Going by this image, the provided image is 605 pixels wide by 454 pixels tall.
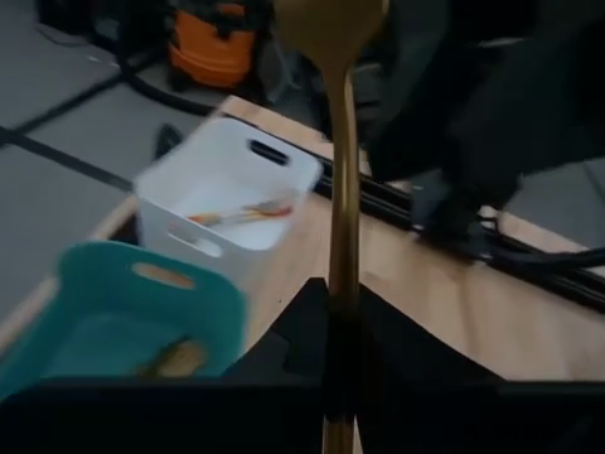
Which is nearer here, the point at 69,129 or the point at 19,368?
the point at 19,368

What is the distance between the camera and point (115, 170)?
1708mm

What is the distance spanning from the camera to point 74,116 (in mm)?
1891

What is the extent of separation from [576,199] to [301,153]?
3196 mm

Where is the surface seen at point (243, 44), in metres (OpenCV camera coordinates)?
(-0.334, -1.037, 2.326)

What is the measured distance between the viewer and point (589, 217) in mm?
2824

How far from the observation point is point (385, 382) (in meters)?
0.070

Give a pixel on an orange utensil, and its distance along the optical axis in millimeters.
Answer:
[238, 216], 484 millimeters

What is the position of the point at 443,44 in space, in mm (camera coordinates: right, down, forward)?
(41, -53, 119)

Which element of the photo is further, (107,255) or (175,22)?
(175,22)

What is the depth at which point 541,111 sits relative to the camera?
0.096 m

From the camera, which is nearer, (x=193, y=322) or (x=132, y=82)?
(x=193, y=322)

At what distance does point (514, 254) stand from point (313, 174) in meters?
0.337

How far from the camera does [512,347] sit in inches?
19.31

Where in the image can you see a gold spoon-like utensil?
(342, 150)

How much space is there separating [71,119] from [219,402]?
85.54 inches

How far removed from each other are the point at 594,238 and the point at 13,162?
3193 mm

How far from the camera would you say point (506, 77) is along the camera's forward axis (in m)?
0.091

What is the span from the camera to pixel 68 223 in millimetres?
1425
